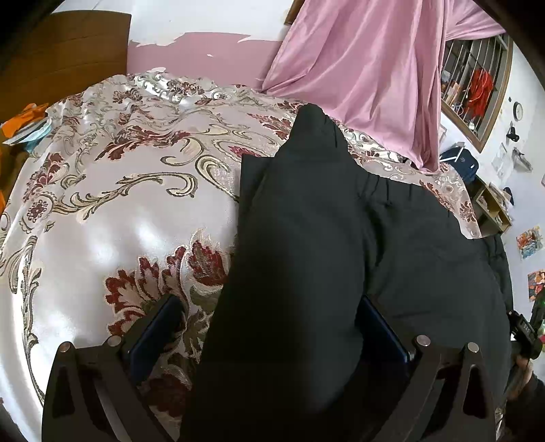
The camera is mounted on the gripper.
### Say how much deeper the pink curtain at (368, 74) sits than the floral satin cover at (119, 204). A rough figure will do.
around 0.64 m

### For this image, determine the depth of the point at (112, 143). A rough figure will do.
around 0.22 m

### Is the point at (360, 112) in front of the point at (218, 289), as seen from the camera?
no

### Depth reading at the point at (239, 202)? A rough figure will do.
around 0.15 m

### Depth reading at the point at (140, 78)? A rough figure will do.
around 0.64 m

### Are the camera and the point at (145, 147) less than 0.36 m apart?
yes

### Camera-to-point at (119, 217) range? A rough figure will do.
around 0.12 m

